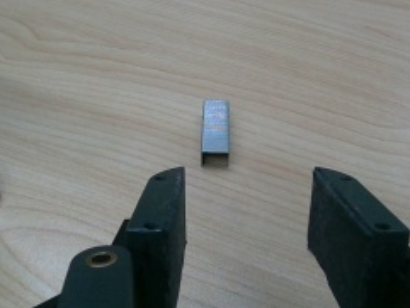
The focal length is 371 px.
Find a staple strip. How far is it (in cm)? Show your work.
Position in the image: (215, 129)
Endpoints: (201, 131), (229, 131)
Span in pixels = 229 − 201 = 28 px
Real span ≈ 1.3 cm
Distance = focal length × real span / span in pixels = 371 × 1.3 / 28 = 17.2 cm
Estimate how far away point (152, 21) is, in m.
0.251
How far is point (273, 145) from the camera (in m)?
0.179
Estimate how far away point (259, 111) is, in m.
0.194
